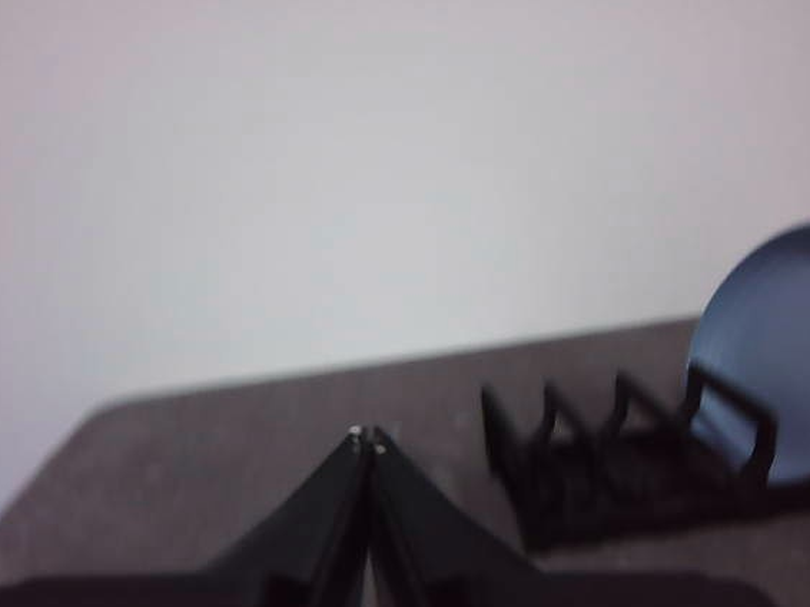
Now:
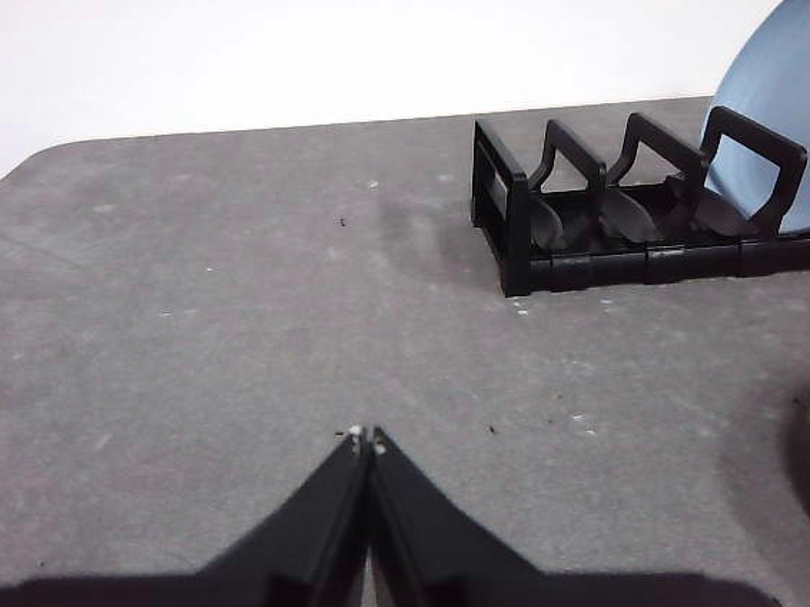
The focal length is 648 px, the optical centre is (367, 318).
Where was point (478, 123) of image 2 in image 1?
[484, 388]
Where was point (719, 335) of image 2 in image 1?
hidden
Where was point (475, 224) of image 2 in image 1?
[492, 474]
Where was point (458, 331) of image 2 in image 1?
hidden
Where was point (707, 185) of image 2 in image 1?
[696, 434]
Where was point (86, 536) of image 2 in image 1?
out of view
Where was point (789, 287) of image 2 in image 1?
[787, 535]
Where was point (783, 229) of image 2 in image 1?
[773, 480]
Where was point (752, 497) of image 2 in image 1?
out of view
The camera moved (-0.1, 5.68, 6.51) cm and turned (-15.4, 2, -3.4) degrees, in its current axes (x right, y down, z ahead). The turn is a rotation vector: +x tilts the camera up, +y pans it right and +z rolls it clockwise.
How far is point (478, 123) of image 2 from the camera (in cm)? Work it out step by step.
Same point in image 1: (484, 388)
Lens distortion: small
Without the rotation = (484, 388) rotated by (15.4, -2, 3.4) degrees = (462, 219)
Parallax in y = 219 - 123 = 96 px
Pixels from centre = 219 - 318 = -99 px
Depth = (focal length · move down - pixels from centre · move ahead) / parallax = (648 · 5.68 - (-99) · 6.51) / 96 = (3680.64 - (-644.49)) / 96 = 4325.13 / 96 = 45.1 cm
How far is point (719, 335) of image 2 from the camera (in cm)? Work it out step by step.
Same point in image 1: hidden, so can't triangulate
Depth by eye ≈ 35.7 cm
